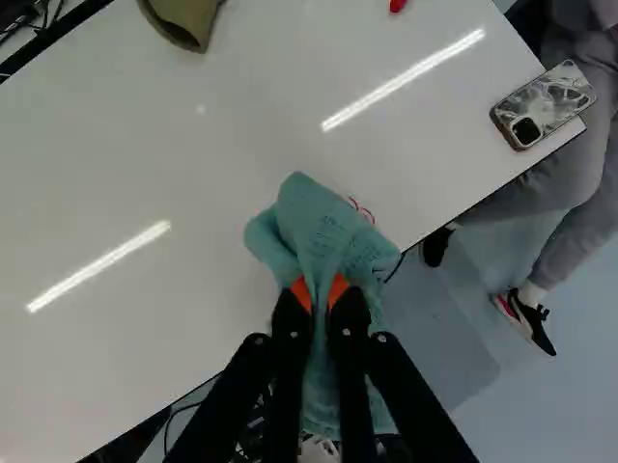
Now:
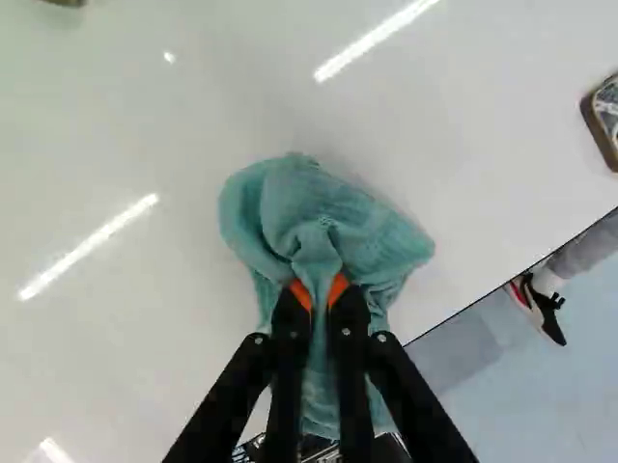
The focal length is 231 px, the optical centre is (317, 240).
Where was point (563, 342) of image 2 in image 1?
[553, 353]
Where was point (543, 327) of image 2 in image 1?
[532, 338]
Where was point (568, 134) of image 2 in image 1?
[483, 130]
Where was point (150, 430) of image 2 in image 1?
[206, 324]
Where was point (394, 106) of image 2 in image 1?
[379, 113]
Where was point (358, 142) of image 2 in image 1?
[359, 132]
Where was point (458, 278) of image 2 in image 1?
[423, 214]
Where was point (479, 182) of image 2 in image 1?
[431, 156]
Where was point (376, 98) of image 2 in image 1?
[369, 109]
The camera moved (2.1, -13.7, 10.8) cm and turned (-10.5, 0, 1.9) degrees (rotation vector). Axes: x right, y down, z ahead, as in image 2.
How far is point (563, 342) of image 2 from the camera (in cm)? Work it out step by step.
In image 1: (553, 353)
Lens distortion: too large to triangulate
Estimated depth ≈ 84.8 cm
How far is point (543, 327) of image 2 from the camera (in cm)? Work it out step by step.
In image 1: (532, 338)
Lens distortion: small
Corrected for the turn = (532, 338) rotated by (10.5, 0, -1.9) degrees = (523, 285)
Parallax in y = 285 - 327 = -42 px
Pixels from centre = 285 - 240 = 45 px
Depth = (focal length * move down - pixels from centre * move ahead) / parallax = (231 * (-13.7) - 45 * 10.8) / (-42) = (-3164.7 - 486) / (-42) = -3650.7 / (-42) = 86.9 cm
